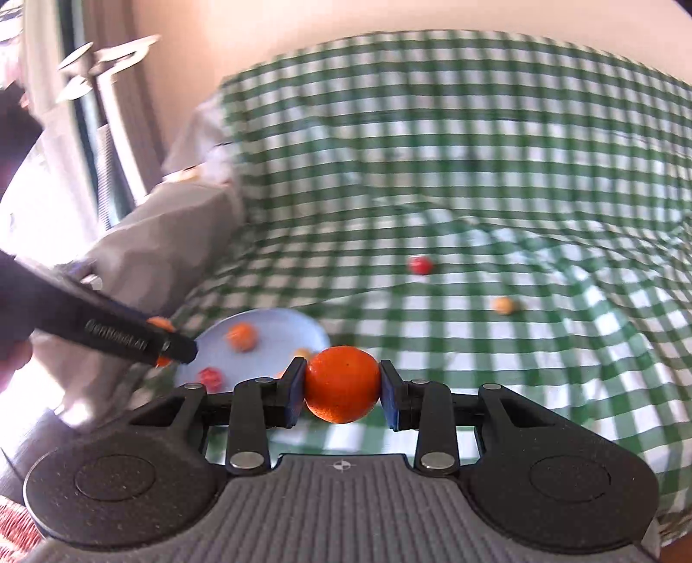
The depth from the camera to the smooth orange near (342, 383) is 11.6 cm.
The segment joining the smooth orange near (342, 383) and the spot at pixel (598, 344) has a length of 41.8 cm.
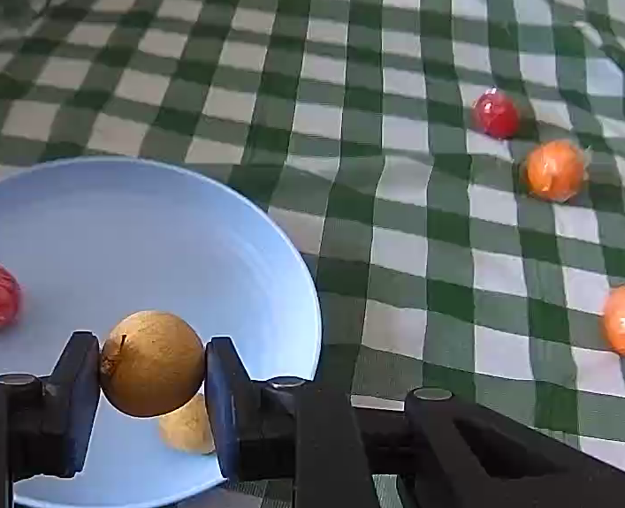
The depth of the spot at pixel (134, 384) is 12.6 cm.
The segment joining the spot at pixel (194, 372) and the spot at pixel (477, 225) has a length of 30.1 cm.
